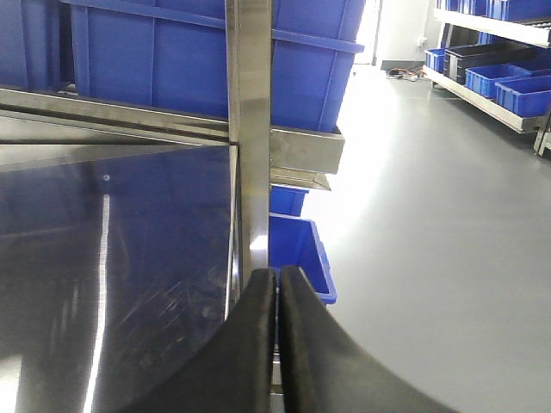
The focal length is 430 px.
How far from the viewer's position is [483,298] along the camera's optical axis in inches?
61.64

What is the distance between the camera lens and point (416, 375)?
4.099 feet

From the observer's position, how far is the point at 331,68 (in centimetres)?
72.2

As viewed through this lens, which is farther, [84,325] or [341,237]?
[341,237]

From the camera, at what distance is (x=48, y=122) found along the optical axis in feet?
2.152

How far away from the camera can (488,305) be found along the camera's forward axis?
1537 millimetres

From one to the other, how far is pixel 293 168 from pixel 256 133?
4.72 inches

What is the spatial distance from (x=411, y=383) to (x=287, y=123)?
0.889m

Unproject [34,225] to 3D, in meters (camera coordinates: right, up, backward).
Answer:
(-0.243, -0.034, -0.434)

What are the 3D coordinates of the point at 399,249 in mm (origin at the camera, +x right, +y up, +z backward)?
(535, -248, -1848)

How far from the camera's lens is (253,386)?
0.211 feet

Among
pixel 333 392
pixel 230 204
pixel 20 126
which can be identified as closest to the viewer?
pixel 333 392

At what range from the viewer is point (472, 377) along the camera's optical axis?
1249 mm

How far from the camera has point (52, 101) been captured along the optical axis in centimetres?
67.1

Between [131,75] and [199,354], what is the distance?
71.2 cm

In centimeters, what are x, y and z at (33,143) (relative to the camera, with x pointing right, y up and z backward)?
(-37.5, 7.7, -66.5)

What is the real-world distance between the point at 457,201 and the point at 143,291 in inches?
86.28

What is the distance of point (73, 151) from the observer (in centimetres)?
63.0

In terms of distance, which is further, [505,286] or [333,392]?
[505,286]

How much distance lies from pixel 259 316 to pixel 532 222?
234.6 centimetres

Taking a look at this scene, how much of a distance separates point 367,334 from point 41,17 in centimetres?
123.3

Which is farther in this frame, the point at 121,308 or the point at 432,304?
the point at 432,304

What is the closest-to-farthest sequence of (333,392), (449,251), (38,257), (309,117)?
(333,392), (38,257), (309,117), (449,251)
